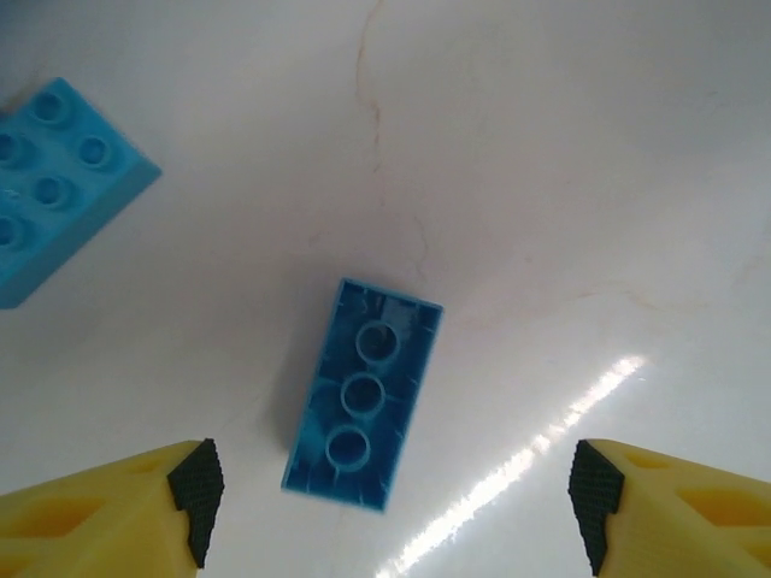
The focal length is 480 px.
To place the deeper blue rectangular brick at (362,391) at the paler sky-blue studded brick at (54,181), which direction across the image would it travel, left or right? left
If the robot picked up the paler sky-blue studded brick at (54,181) and carried it over to the deeper blue rectangular brick at (362,391), would it move up or down in the image? down
Is the gripper's fingertip position past the deeper blue rectangular brick at (362,391) after moving 100 mm forward? Yes or no? yes
Picture the gripper moving 80 mm forward the way it points: would its fingertips end up short of the paler sky-blue studded brick at (54,181)? Yes or no? no
